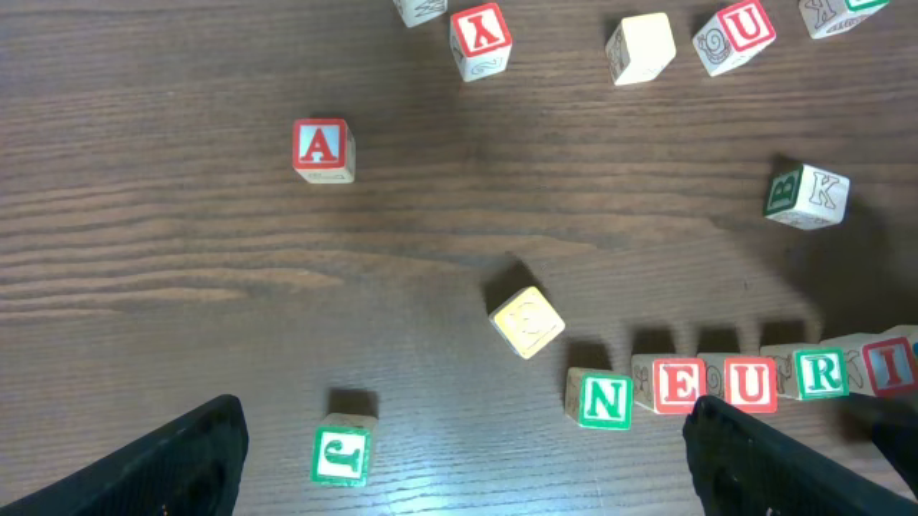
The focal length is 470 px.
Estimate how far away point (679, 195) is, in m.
0.30
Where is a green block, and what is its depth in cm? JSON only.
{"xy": [821, 366], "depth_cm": 25.9}
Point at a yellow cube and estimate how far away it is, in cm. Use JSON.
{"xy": [527, 321], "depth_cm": 26.1}
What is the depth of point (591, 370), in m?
0.27
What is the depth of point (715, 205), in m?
0.30
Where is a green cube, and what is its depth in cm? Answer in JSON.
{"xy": [597, 393], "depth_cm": 25.8}
